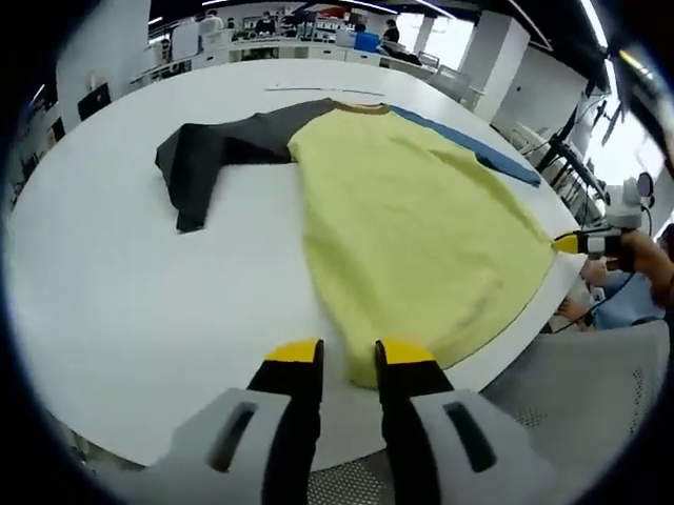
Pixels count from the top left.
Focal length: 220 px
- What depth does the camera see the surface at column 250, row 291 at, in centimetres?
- Maybe 13.9 cm.
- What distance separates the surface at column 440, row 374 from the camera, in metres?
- It's 0.076 m away.
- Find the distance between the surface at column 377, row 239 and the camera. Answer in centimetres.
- The surface at column 377, row 239 sits about 17.3 cm away.
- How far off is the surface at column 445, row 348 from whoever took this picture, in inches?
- I'd estimate 5.1 in.
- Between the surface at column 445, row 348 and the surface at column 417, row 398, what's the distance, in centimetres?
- 8.2 cm or so.
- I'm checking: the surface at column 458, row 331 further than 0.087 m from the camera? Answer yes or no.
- yes
